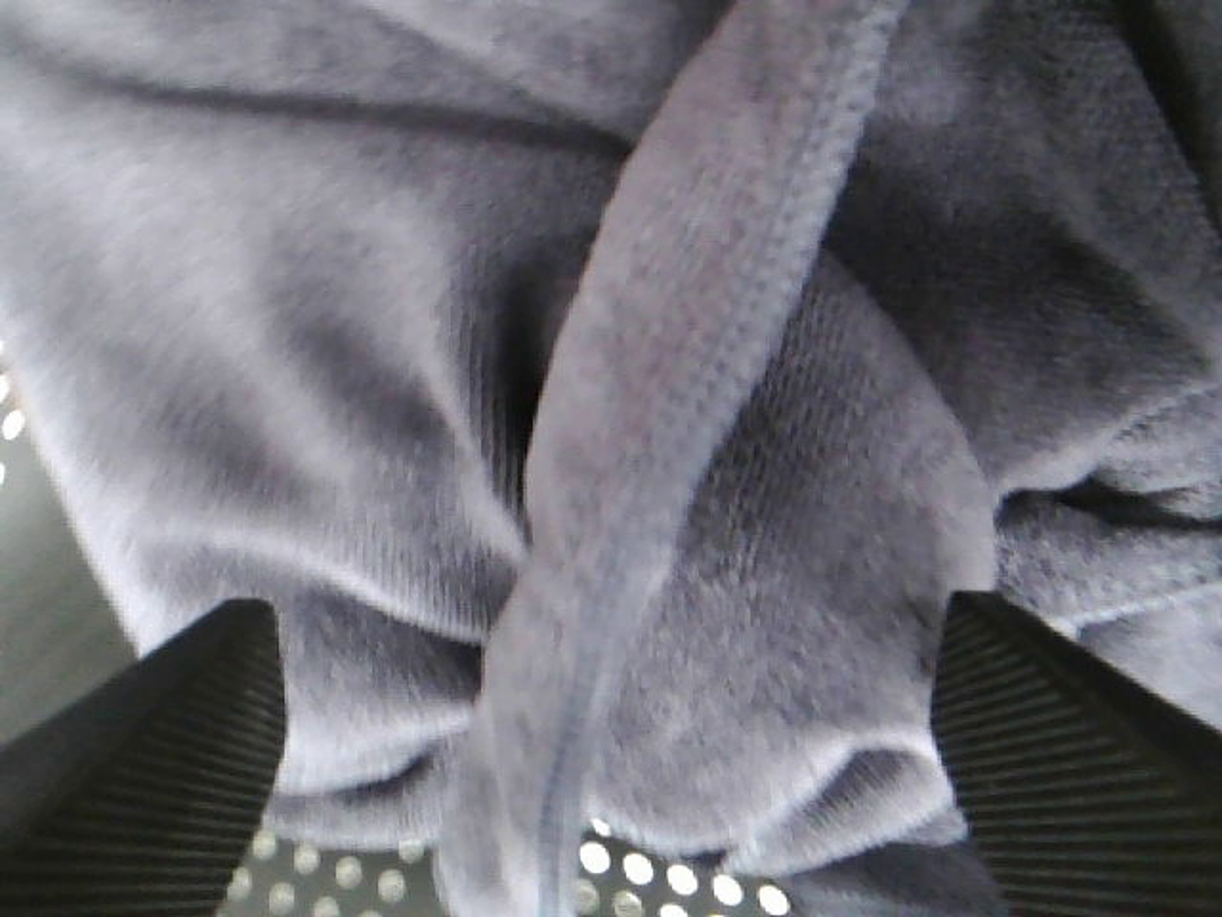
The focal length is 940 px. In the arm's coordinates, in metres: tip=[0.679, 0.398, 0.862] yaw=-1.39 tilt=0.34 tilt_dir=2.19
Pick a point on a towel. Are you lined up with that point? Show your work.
Towel: at (802, 575)
Spot straight below the gripper: (606, 664)
Gap right in the image ≈ 0.021 m
Gap up in the image ≈ 0.000 m
Image right, in the arm's axes = (cos(yaw), sin(yaw)) = (cos(-1.39), sin(-1.39)) = (0.180, -0.984)
Image up, in the arm's axes = (-sin(yaw), cos(yaw)) = (0.984, 0.180)
Move = gap right × image right + gap up × image up = 0.021 × (0.180, -0.984) + 0.000 × (0.984, 0.180) = (0.004, -0.021) m
Goal = tip + move = (0.679, 0.398) + (0.004, -0.021) = (0.683, 0.377) m
Distance to move = √(0.004² + (-0.021)²) = 0.021 m
Lined up (within 0.02 m)? 0.021 ≥ 0.02, so no
